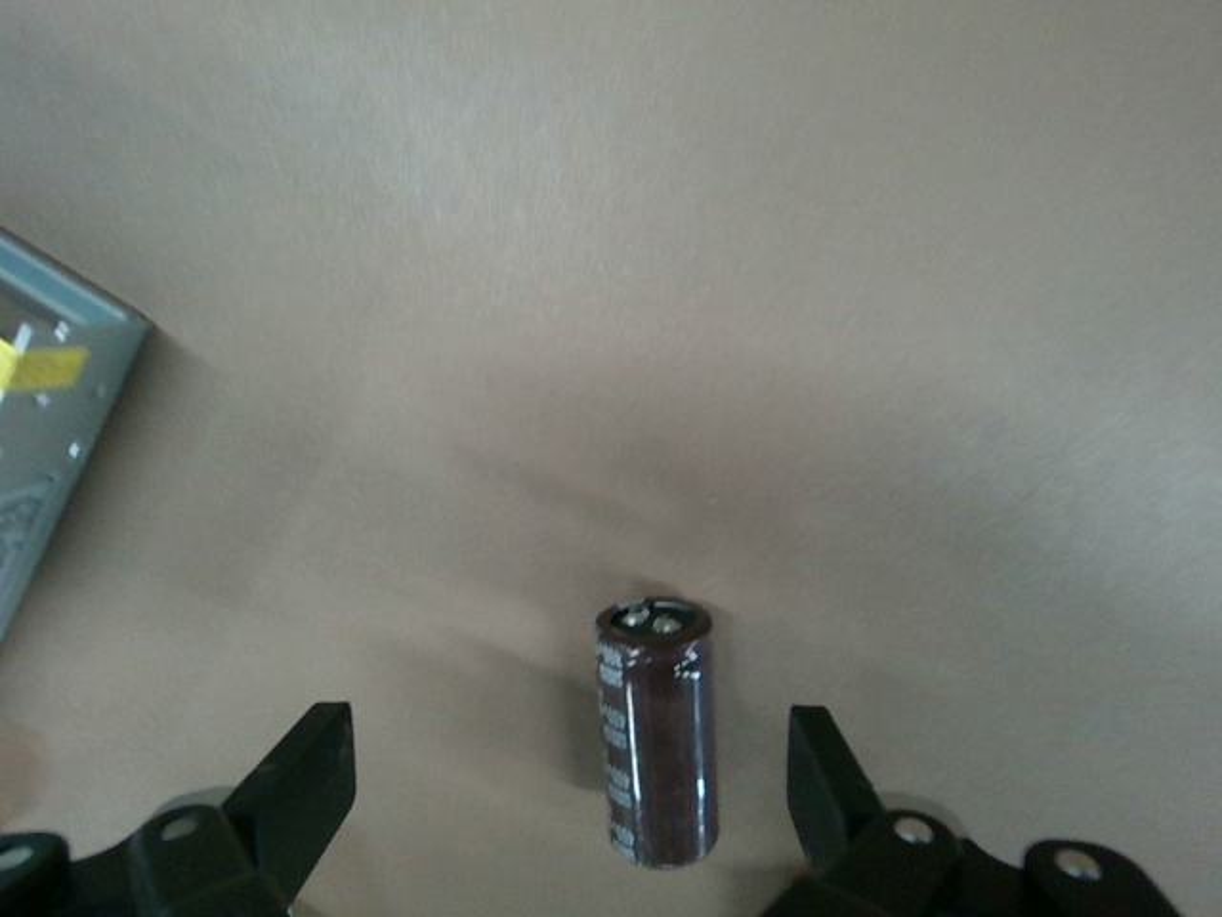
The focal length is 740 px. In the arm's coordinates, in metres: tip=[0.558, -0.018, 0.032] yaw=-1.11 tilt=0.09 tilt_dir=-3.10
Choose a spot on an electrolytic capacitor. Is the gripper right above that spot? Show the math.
Electrolytic capacitor: at (655, 640)
Going straight down, the gripper lands at: (585, 668)
Offset right in the image: about 0.019 m
Offset up in the image: about 0.018 m
Image right, in the arm's axes = (cos(yaw), sin(yaw)) = (cos(-1.11), sin(-1.11)) = (0.445, -0.896)
Image up, in the arm's axes = (-sin(yaw), cos(yaw)) = (0.896, 0.445)
Move = offset right * image right + offset up * image up = 0.019 * (0.445, -0.896) + 0.018 * (0.896, 0.445) = (0.025, -0.009) m
Goal = tip + move = (0.558, -0.018) + (0.025, -0.009) = (0.583, -0.027) m
Distance to move = sqrt(0.025^2 + (-0.009)^2) = 0.027 m
Lined up (within 0.02 m)? 0.027 >= 0.02, so no
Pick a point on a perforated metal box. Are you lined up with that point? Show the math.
Perforated metal box: at (69, 339)
Going straight down, the gripper lands at: (585, 668)
Offset right in the image: about -0.110 m
Offset up in the image: about 0.093 m
Image right, in the arm's axes = (cos(yaw), sin(yaw)) = (cos(-1.11), sin(-1.11)) = (0.445, -0.896)
Image up, in the arm's axes = (-sin(yaw), cos(yaw)) = (0.896, 0.445)
Move = offset right * image right + offset up * image up = -0.110 * (0.445, -0.896) + 0.093 * (0.896, 0.445) = (0.034, 0.140) m
Goal = tip + move = (0.558, -0.018) + (0.034, 0.140) = (0.592, 0.122) m
Distance to move = sqrt(0.034^2 + 0.140^2) = 0.144 m
Lined up (within 0.02 m)? 0.144 >= 0.02, so no
